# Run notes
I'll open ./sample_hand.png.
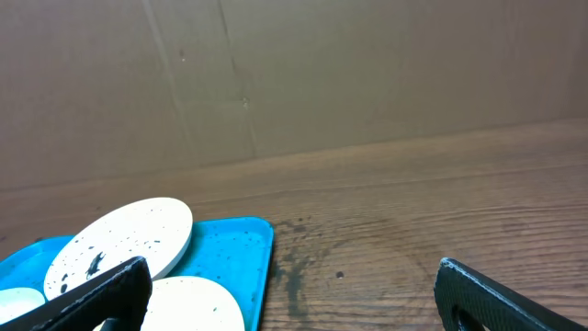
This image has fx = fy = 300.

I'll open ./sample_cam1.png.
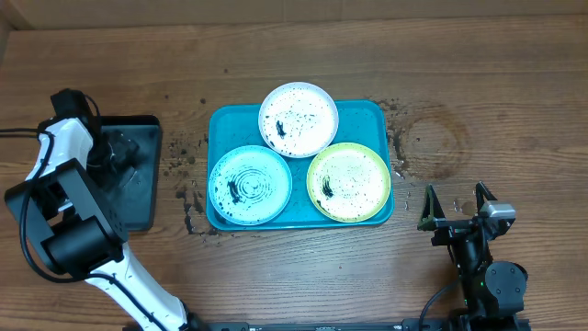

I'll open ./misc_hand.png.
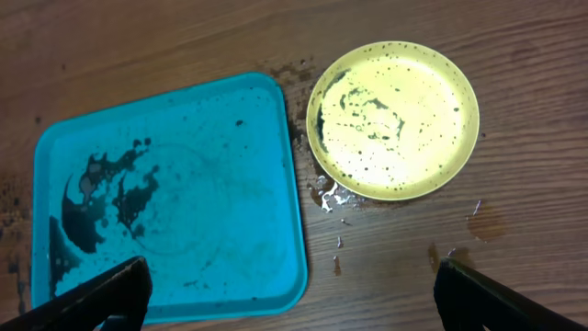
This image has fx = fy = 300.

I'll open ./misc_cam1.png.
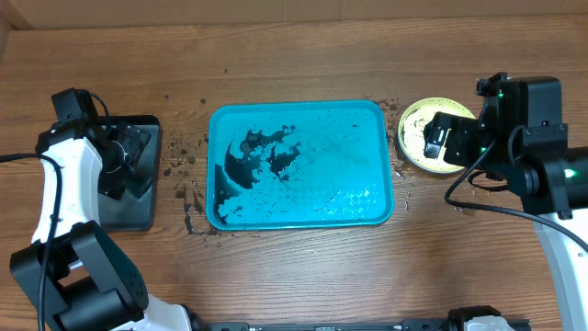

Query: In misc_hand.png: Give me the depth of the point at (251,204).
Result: 0.380 m.
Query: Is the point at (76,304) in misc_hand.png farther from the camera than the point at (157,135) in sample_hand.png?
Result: No.
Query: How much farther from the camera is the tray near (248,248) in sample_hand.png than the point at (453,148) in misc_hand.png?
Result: 0.058 m.
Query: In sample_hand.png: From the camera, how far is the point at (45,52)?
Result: 0.602 m.
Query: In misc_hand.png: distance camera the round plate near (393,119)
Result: 0.345 m.
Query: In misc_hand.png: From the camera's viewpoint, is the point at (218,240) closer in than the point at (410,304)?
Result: No.
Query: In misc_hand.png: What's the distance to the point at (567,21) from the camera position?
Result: 0.328 m.
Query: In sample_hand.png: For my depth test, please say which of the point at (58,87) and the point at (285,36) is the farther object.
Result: The point at (58,87).
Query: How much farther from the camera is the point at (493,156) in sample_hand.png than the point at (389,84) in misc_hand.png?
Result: 0.129 m.
